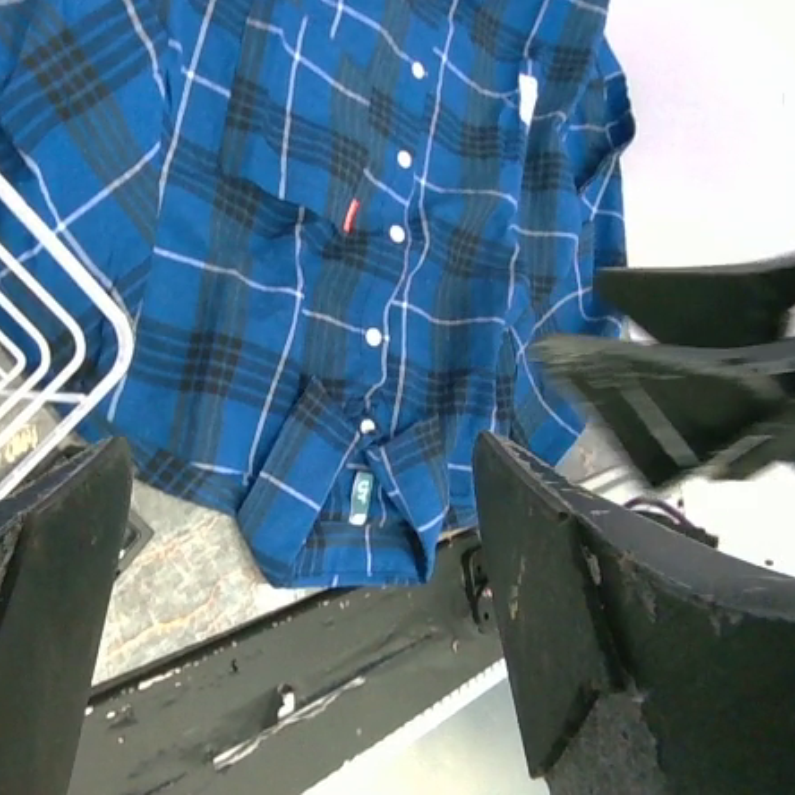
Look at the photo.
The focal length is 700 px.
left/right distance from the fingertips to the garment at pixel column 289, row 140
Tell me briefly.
It comes to 12 millimeters to the left.
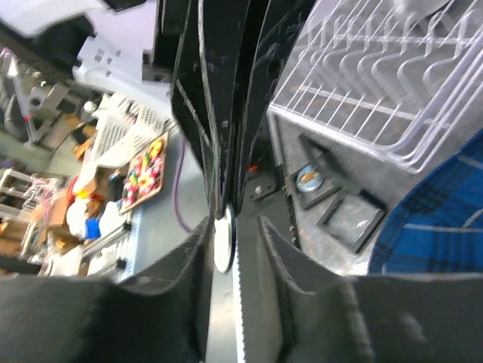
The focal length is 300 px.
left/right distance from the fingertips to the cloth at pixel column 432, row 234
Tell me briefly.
It comes to 212 millimeters to the right.
